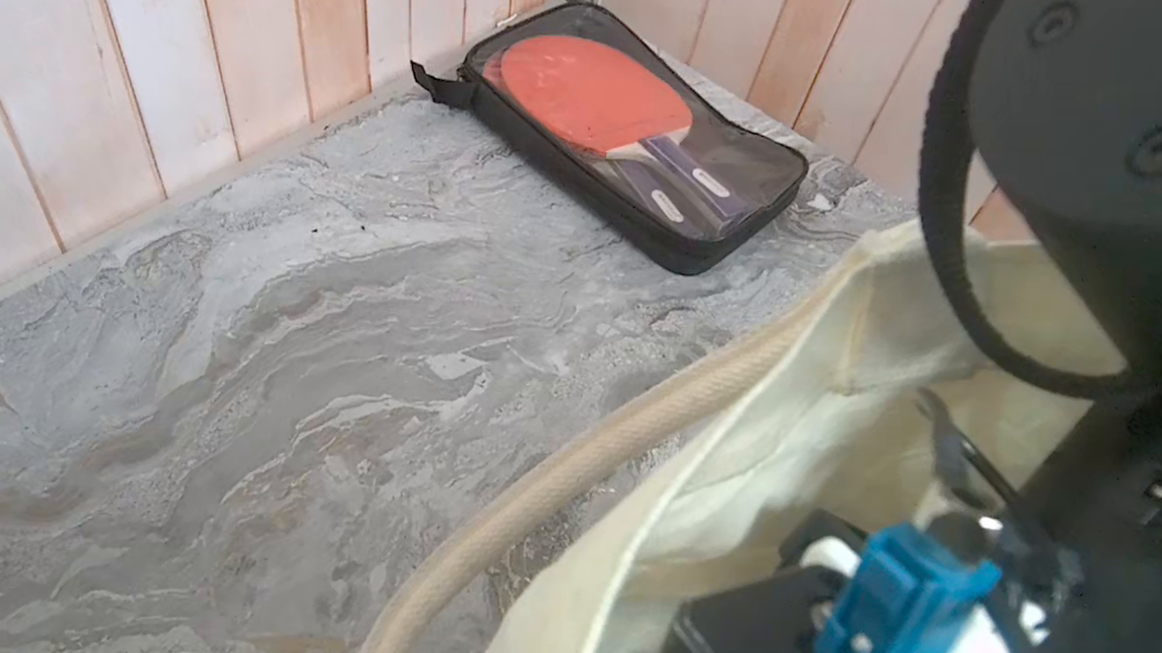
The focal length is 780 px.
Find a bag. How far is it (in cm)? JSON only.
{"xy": [563, 82], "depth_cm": 62.0}
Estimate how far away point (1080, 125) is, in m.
0.097
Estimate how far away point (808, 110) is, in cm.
73.0
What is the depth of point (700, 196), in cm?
57.6
